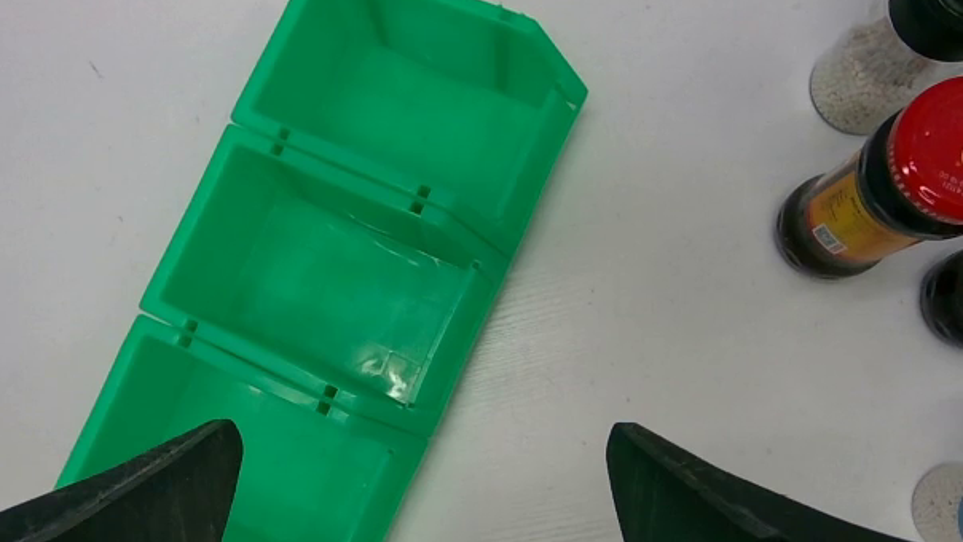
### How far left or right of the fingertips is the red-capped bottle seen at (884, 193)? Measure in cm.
About 20.7cm to the right, I think.

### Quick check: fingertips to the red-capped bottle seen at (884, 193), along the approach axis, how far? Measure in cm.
Close to 16.0cm.

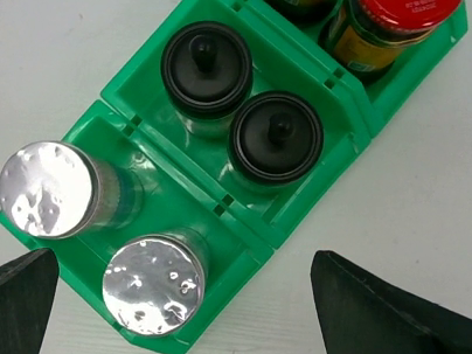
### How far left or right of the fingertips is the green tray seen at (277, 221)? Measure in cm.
About 6.4cm to the right, I think.

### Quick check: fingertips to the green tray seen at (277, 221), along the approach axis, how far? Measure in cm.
Close to 13.7cm.

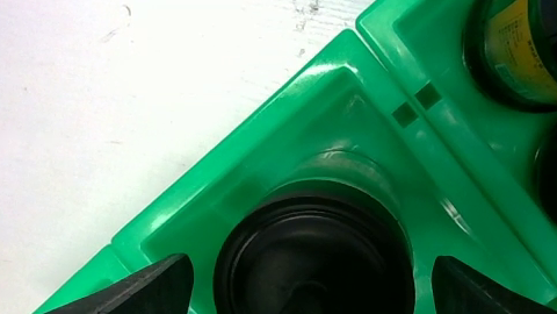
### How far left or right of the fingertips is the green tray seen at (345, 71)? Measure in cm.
About 1.1cm to the right, I think.

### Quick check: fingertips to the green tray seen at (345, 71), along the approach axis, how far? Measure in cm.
Close to 5.2cm.

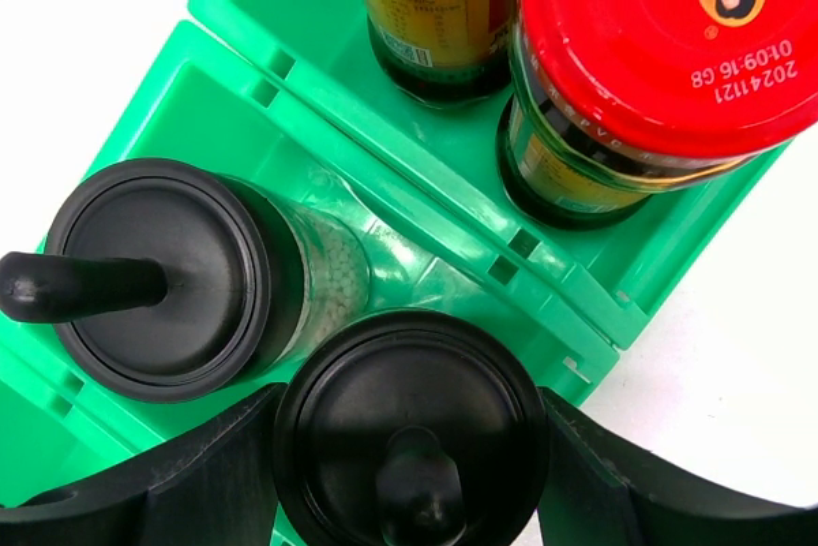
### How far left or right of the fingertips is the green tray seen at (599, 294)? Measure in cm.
About 5.8cm to the right, I think.

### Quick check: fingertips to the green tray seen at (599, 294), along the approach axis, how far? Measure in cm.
Close to 3.3cm.

